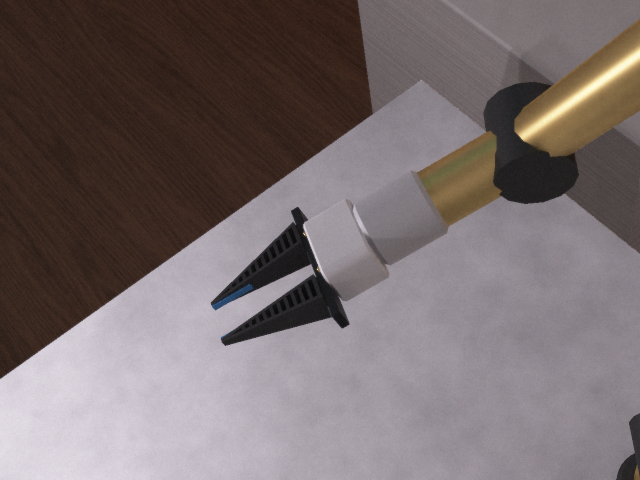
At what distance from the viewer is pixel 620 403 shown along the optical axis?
1.079 metres

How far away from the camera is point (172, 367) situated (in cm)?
116.3

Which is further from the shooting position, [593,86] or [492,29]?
[492,29]

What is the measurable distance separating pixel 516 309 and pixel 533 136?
503 mm

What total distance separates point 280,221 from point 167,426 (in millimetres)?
263

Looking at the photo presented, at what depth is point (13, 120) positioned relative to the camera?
2571 millimetres

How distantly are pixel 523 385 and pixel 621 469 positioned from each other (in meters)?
0.133

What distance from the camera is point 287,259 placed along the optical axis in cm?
74.3

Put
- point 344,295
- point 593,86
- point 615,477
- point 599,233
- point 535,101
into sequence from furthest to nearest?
1. point 599,233
2. point 615,477
3. point 344,295
4. point 535,101
5. point 593,86

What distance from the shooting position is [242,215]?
1.260m

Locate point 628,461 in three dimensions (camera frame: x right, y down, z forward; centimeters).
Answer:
(27.6, 19.8, 101.0)

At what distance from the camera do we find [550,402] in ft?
3.571

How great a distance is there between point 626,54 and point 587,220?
25.12 inches

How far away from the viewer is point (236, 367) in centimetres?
115.3

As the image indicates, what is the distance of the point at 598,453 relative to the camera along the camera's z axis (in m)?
1.054

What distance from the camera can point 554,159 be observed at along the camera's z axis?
0.679m

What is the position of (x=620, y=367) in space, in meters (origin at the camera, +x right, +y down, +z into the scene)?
(0.292, 0.124, 1.100)

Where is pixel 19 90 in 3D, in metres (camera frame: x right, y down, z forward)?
(-0.697, -0.347, 2.622)

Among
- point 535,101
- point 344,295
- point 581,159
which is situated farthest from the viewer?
point 581,159

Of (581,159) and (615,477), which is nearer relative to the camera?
(615,477)

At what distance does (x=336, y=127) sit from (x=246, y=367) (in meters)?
1.345

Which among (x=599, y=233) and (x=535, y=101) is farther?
(x=599, y=233)

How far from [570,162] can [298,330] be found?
0.535m
